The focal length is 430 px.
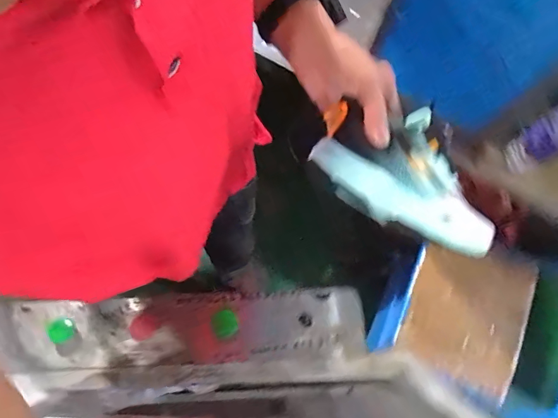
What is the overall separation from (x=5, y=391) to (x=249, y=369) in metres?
0.35

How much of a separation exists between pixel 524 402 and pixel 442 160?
1255 millimetres

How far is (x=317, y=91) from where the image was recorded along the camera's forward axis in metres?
0.45

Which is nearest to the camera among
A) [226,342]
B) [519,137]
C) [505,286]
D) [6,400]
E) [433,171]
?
[6,400]

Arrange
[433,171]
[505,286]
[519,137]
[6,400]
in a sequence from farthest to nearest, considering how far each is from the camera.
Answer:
1. [505,286]
2. [519,137]
3. [433,171]
4. [6,400]

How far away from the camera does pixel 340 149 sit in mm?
428

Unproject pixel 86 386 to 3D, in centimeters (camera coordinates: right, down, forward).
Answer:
(-27.4, 25.2, 59.2)

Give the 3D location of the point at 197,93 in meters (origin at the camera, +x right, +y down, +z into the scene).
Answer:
(-0.057, -0.081, 0.295)

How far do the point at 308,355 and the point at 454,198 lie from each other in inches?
13.41

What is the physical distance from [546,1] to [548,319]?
105.3 centimetres

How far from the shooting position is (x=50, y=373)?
60.2cm

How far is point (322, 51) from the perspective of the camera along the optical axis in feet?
1.38

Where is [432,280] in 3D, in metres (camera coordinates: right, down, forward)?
(0.369, 0.171, 1.051)

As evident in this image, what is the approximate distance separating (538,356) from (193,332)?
3.991 ft

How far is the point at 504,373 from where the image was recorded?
99.1 cm

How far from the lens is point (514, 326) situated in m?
1.00

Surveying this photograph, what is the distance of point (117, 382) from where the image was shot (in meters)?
0.60

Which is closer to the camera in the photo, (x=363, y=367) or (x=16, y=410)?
(x=16, y=410)

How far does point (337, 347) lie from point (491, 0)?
0.55m

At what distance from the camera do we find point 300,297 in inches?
26.59

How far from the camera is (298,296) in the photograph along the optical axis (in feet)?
2.22

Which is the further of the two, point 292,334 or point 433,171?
point 292,334

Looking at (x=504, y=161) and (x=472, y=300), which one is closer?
(x=504, y=161)
